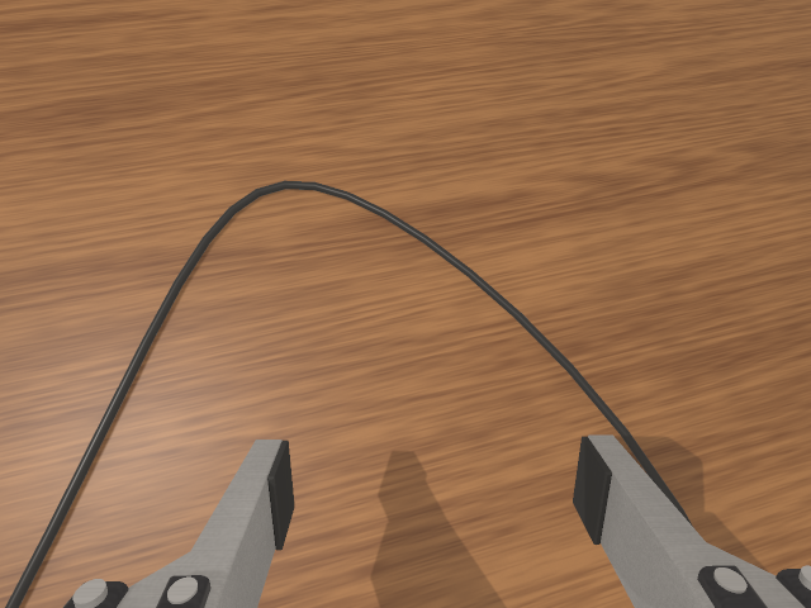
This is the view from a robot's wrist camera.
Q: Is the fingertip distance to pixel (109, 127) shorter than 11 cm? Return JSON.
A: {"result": false}
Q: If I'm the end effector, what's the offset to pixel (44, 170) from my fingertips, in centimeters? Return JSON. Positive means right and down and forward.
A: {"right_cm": -18.4, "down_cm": -7.5, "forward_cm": 13.4}
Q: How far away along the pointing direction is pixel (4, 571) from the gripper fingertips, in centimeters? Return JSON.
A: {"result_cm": 3.0}
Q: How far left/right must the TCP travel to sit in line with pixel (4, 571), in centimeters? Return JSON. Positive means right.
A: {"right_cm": -15.7}
